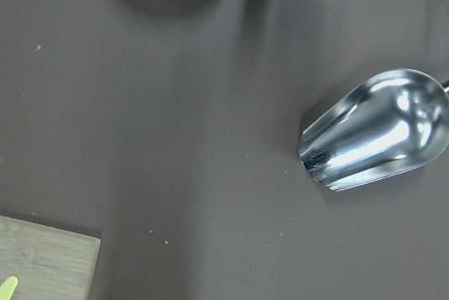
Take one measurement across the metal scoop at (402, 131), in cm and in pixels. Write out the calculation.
Physical size ≈ 9.8 cm
Edge pixels: (382, 72), (414, 167)
Size in pixels = √((414 - 382)² + (167 - 72)²) = 100 px
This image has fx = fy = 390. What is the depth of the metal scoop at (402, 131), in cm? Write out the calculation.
Depth = focal length · physical size / size in pixels = 390 · 9.8 / 100 = 38.2 cm
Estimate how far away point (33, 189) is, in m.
0.41
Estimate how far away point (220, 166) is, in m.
0.41
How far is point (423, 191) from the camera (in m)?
0.41
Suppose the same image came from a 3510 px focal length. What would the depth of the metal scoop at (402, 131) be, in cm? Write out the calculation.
Depth = focal length · physical size / size in pixels = 3510 · 9.8 / 100 = 344.0 cm
